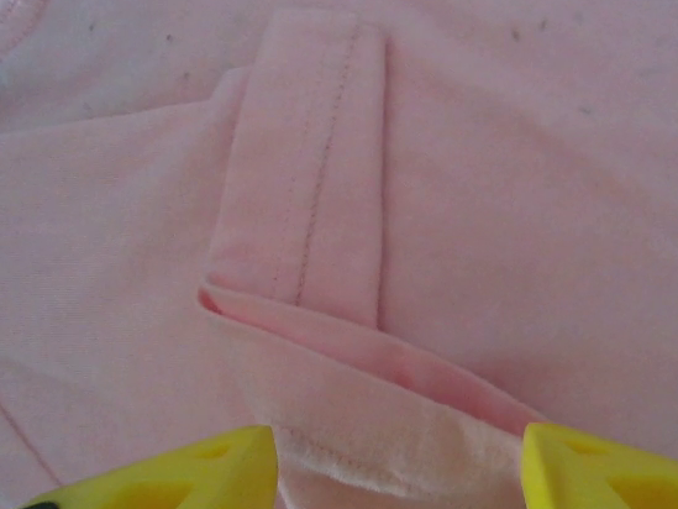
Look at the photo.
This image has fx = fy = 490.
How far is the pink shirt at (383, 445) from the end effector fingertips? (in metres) 0.009 meters
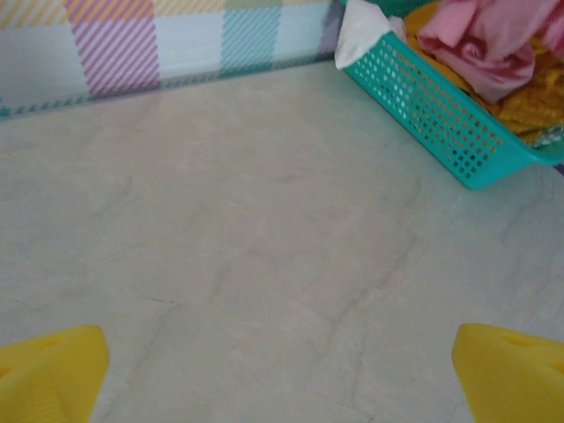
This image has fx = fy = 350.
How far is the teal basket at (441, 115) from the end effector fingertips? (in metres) 0.423 meters
